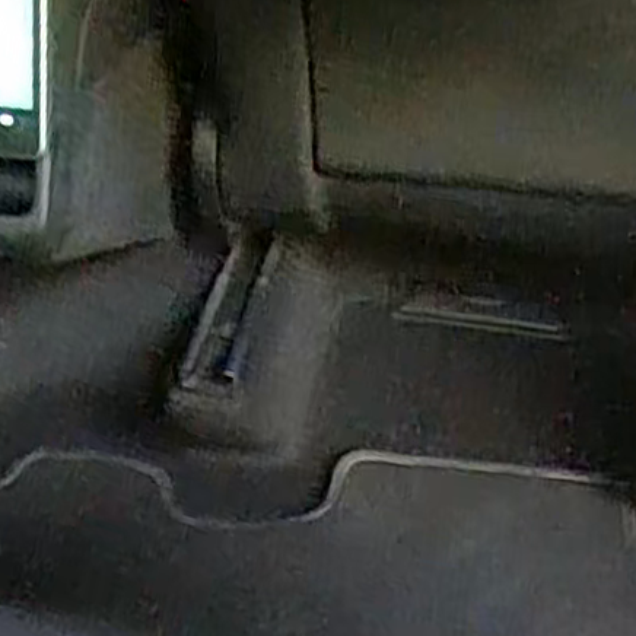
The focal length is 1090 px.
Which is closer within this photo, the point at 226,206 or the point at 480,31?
the point at 480,31

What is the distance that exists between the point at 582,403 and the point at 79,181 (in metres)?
0.527

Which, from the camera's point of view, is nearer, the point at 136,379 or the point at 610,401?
the point at 136,379

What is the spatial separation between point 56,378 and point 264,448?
19.5 cm

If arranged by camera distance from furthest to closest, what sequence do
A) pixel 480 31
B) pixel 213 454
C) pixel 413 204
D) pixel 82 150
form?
pixel 213 454 → pixel 413 204 → pixel 82 150 → pixel 480 31

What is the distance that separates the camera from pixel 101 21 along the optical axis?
0.805m

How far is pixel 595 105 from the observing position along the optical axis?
764mm

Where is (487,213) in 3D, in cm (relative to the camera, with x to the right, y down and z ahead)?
(13.4, -8.2, 85.8)

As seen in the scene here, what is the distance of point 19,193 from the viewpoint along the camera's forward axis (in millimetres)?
713

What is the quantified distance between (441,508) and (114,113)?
1.448 feet

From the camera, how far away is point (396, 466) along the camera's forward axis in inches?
38.41

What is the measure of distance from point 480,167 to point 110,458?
0.440 m

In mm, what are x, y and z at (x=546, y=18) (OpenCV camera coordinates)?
(139, -182, 667)

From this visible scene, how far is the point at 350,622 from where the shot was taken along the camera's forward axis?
2.910ft

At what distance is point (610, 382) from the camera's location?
1.014 meters

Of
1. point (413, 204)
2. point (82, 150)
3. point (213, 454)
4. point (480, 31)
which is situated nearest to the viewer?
point (480, 31)

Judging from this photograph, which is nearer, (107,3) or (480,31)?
(480,31)

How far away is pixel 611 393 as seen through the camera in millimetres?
1023

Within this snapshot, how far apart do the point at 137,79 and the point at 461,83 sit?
262 millimetres

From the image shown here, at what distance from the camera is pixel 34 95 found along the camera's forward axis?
0.677m

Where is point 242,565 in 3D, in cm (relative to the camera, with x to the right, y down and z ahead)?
(-6.7, 22.0, 96.2)

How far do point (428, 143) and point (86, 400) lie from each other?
15.62 inches

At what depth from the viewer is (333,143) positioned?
783 millimetres
